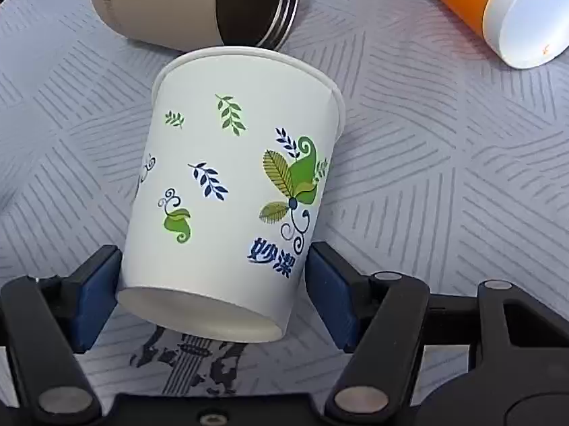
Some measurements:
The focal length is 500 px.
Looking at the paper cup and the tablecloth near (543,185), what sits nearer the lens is the paper cup.
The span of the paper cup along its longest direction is 7.9 cm.
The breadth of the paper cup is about 4.9 cm.
